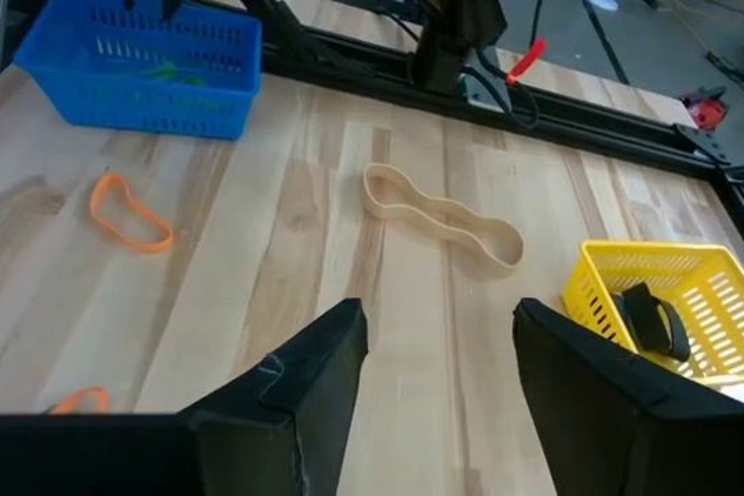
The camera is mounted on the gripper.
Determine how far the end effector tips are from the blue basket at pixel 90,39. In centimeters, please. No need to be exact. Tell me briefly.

Measured from the fingertips, the blue basket at pixel 90,39 is 43 cm away.

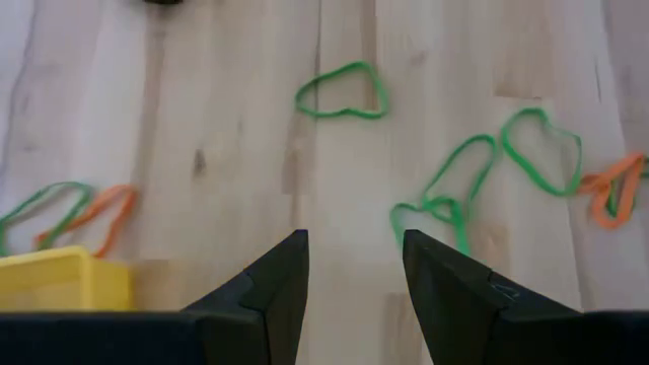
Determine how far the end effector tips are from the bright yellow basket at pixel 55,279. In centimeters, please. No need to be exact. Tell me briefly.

Measured from the fingertips, the bright yellow basket at pixel 55,279 is 21 cm away.

